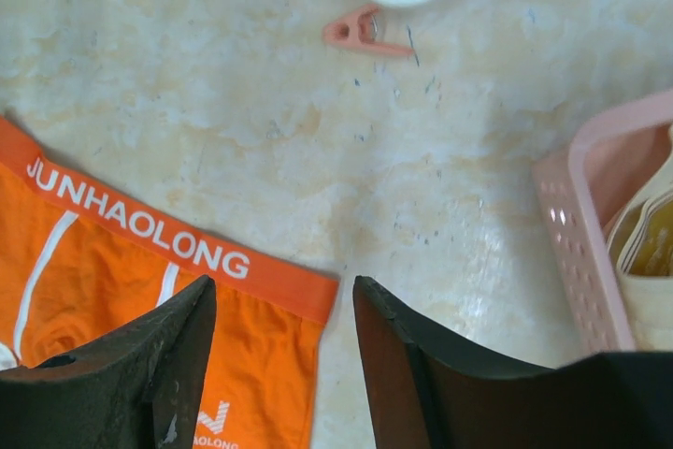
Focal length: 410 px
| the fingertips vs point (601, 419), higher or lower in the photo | higher |
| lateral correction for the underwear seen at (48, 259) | left |
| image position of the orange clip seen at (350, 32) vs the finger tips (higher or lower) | higher |
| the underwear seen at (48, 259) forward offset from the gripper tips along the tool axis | 10.1 cm |
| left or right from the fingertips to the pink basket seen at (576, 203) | right |
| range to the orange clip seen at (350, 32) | 23.4 cm |
